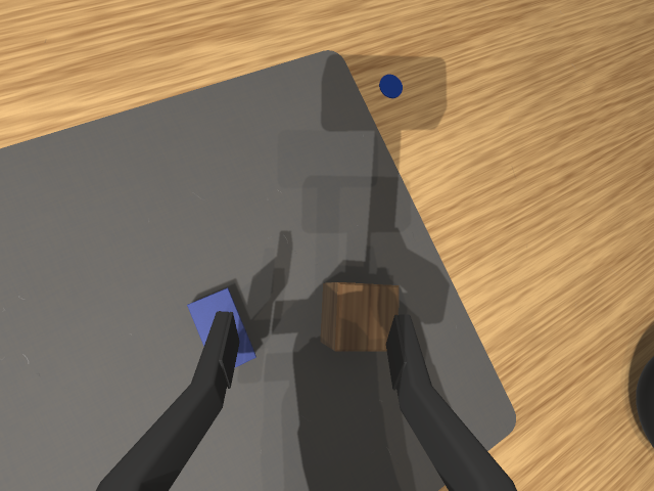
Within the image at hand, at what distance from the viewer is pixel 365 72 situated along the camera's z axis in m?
0.279

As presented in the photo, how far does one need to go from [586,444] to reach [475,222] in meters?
0.207

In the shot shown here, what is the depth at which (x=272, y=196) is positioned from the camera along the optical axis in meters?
0.245

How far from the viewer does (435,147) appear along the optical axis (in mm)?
287

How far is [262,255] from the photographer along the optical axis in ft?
0.781

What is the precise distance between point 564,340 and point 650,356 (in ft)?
0.323

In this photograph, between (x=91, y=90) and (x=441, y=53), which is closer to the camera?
(x=91, y=90)

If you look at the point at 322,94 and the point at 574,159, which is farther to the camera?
the point at 574,159

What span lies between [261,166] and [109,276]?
120 millimetres

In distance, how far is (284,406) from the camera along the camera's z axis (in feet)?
0.753

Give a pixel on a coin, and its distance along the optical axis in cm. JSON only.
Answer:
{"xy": [390, 86], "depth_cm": 28.1}

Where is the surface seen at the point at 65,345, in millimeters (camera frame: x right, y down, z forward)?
(-154, 59, 203)

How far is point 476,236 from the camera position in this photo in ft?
0.937

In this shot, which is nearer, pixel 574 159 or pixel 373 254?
pixel 373 254

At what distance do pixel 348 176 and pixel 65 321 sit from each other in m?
0.206

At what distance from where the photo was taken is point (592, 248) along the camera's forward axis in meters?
0.315

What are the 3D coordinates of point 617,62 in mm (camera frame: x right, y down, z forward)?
(299, -188, 354)

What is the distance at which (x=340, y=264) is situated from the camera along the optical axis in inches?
9.89

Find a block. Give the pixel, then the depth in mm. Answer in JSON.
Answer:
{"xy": [205, 316], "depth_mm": 209}
